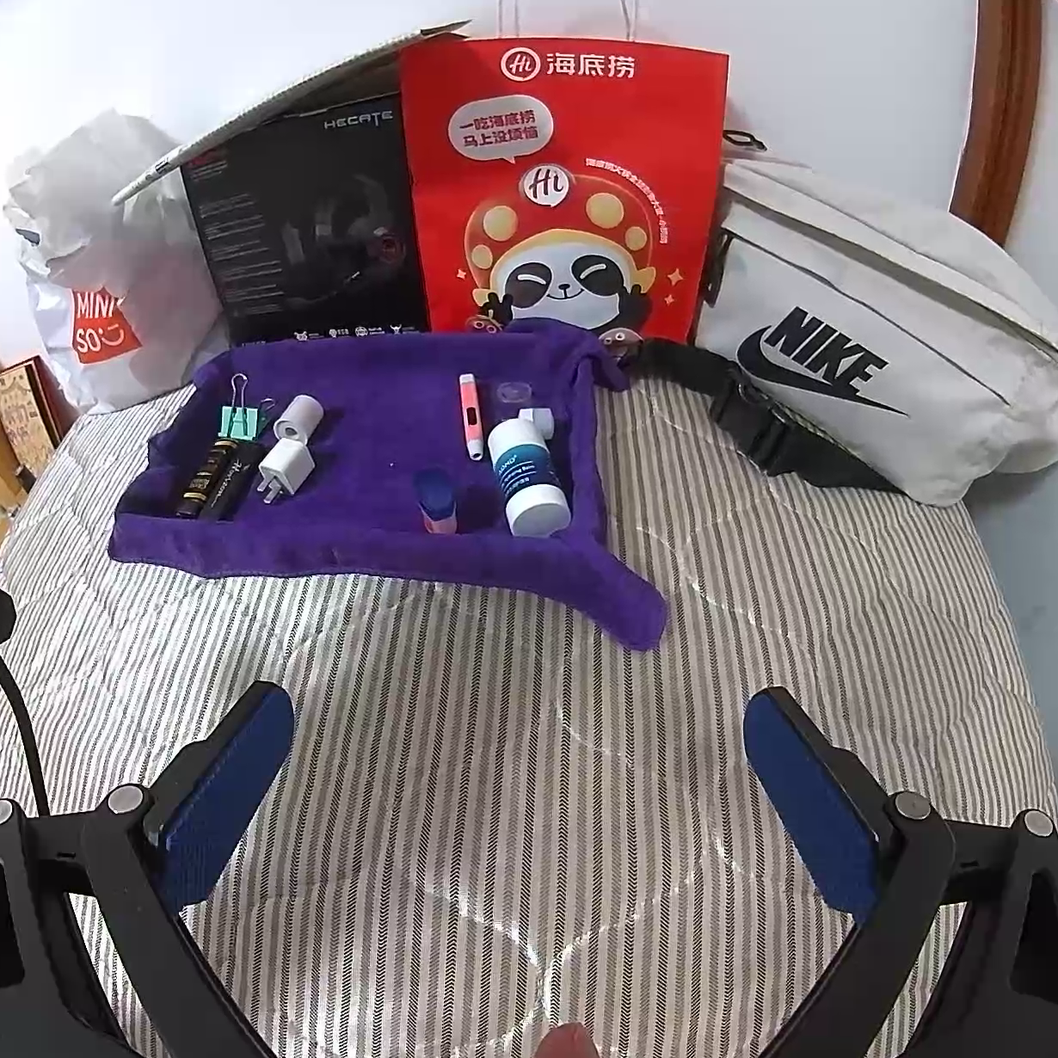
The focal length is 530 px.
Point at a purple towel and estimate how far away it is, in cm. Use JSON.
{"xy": [387, 391], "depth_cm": 41.3}
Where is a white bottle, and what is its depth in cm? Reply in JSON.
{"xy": [535, 504], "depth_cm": 29.0}
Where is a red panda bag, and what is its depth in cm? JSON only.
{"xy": [563, 174], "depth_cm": 32.1}
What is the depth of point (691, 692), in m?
0.260
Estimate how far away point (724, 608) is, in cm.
29.1
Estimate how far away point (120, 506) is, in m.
0.303
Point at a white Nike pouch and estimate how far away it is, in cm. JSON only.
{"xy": [884, 322], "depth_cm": 28.1}
